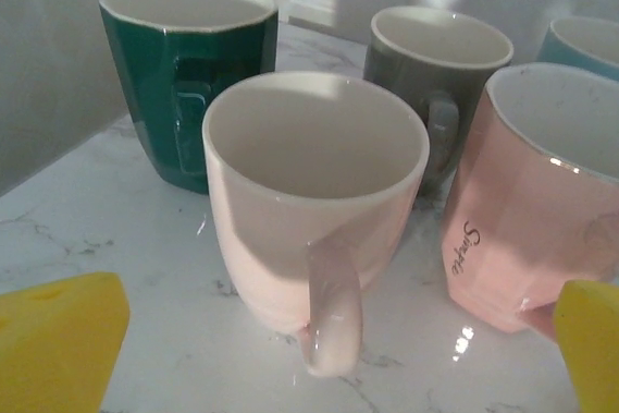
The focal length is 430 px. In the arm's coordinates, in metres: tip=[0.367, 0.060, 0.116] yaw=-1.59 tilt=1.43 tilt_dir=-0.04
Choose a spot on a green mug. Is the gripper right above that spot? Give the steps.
Green mug: pixel (186, 60)
Going straight down, the gripper lands at: (328, 360)
Gap right in the image ≈ -0.070 m
Gap up in the image ≈ 0.122 m
Image right, in the arm's axes = (cos(yaw), sin(yaw)) = (cos(-1.59), sin(-1.59)) = (-0.019, -1.000)
Image up, in the arm's axes = (-sin(yaw), cos(yaw)) = (1.000, -0.019)
Move = gap right × image right + gap up × image up = -0.070 × (-0.019, -1.000) + 0.122 × (1.000, -0.019) = (0.123, 0.068) m
New position = tip + move = (0.367, 0.060) + (0.123, 0.068) = (0.490, 0.128) m
Distance to move = √(0.123² + 0.068²) = 0.141 m
Lined up (within 0.02 m)? 0.141 ≥ 0.02, so no
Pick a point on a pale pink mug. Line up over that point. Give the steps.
Pale pink mug: pixel (305, 201)
Going straight down, the gripper lands at: (328, 360)
Gap right in the image ≈ -0.010 m
Gap up in the image ≈ 0.035 m
Image right, in the arm's axes = (cos(yaw), sin(yaw)) = (cos(-1.59), sin(-1.59)) = (-0.019, -1.000)
Image up, in the arm's axes = (-sin(yaw), cos(yaw)) = (1.000, -0.019)
Move = gap right × image right + gap up × image up = -0.010 × (-0.019, -1.000) + 0.035 × (1.000, -0.019) = (0.035, 0.009) m
New position = tip + move = (0.367, 0.060) + (0.035, 0.009) = (0.402, 0.069) m
Distance to move = √(0.035² + 0.009²) = 0.036 m
Lined up before moving (within 0.02 m)? 0.036 ≥ 0.02, so no
